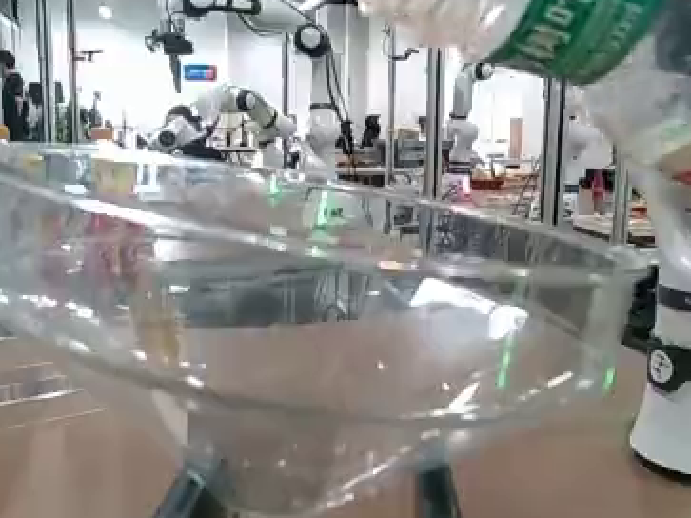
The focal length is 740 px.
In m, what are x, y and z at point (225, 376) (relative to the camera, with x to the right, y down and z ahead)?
(-0.017, 0.017, 0.108)

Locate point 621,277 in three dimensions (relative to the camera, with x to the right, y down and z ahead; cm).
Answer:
(4.7, 0.3, 12.5)

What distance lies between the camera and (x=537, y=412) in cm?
11.9

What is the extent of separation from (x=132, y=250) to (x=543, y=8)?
0.216m

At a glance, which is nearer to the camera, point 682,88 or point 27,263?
point 27,263

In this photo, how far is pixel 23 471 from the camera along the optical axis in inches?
32.12

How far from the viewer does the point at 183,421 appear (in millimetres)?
114

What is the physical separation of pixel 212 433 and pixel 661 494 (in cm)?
78.5

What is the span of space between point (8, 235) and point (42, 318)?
0.015 m

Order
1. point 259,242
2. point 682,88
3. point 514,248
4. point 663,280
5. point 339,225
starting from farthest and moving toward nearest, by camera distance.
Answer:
point 663,280, point 682,88, point 339,225, point 514,248, point 259,242

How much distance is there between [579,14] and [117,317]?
22.7 cm

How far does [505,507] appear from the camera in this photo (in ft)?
2.457

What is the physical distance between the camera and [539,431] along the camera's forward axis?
3.065 ft

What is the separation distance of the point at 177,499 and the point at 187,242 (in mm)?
51

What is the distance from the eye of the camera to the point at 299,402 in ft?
0.357

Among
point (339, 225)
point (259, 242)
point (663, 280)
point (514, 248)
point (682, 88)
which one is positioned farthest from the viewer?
point (663, 280)

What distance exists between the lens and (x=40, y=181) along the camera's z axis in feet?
0.403

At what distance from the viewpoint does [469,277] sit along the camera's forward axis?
0.110 m

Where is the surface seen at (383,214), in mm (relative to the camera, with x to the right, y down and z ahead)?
(11, -13, 221)

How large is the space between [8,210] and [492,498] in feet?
2.406

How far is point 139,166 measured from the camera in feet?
0.644

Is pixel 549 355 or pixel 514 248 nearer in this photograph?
pixel 549 355

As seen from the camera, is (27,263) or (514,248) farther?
(514,248)
